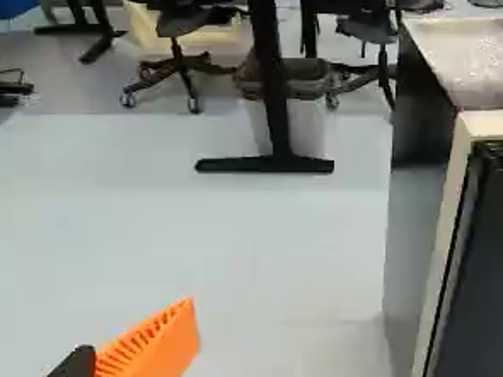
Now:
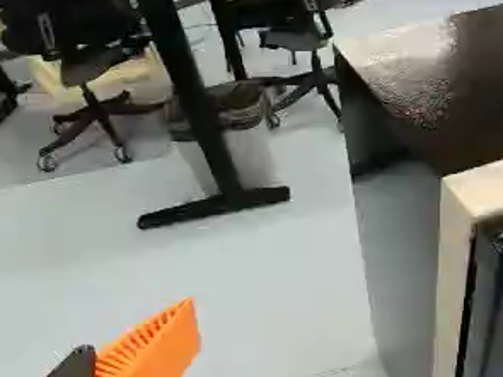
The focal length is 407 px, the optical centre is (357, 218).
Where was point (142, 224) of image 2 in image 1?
[199, 168]
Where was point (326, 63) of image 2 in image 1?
[391, 60]
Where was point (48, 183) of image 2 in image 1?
[126, 117]
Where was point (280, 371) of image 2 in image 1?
[293, 310]
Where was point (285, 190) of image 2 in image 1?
[330, 163]
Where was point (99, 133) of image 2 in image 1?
[178, 83]
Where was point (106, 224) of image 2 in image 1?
[167, 163]
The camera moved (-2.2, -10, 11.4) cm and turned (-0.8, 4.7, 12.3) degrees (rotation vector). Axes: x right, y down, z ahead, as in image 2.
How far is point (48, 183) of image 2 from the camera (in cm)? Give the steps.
Match in image 1: (126, 117)
Lens distortion: small
Without the rotation = (126, 117) rotated by (0.8, -4.7, -12.3) degrees = (61, 164)
Shift in y = 164 − 183 = -19 px
Pixels from centre = 164 − 218 = -54 px
Depth = (focal length × move down − pixels from centre × move ahead) ÷ shift = (407 × (-10) − (-54) × 11.4) ÷ (-19) = (-4070 − (-615.6)) ÷ (-19) = -3454.4 ÷ (-19) = 181.8 cm
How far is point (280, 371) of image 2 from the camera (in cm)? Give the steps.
Match in image 1: (293, 310)
Lens distortion: small
Without the rotation = (293, 310) rotated by (0.8, -4.7, -12.3) degrees = (280, 321)
Shift in y = 321 − 371 = -50 px
Pixels from centre = 321 − 218 = 103 px
Depth = (focal length × move down − pixels from centre × move ahead) ÷ shift = (407 × (-10) − 103 × 11.4) ÷ (-50) = (-4070 − 1174.2) ÷ (-50) = -5244.2 ÷ (-50) = 104.9 cm
